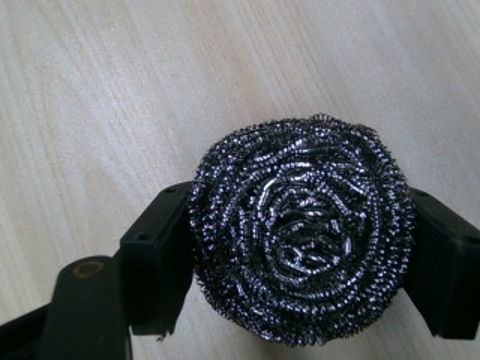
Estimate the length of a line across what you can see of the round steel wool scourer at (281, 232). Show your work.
Physical span ≈ 4.3 cm
Edge pixels: (197, 243), (413, 217)
Apparent span = √((413 - 197)² + (243 - 217)²) = 218 px
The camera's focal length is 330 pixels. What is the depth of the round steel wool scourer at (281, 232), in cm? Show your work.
Depth = focal length × physical span / apparent span = 330 × 4.3 / 218 = 6.5 cm
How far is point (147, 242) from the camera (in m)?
0.06
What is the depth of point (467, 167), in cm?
10.8
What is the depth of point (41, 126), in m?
0.12
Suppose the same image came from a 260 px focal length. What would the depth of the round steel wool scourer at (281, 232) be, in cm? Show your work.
Depth = focal length × physical span / apparent span = 260 × 4.3 / 218 = 5.1 cm
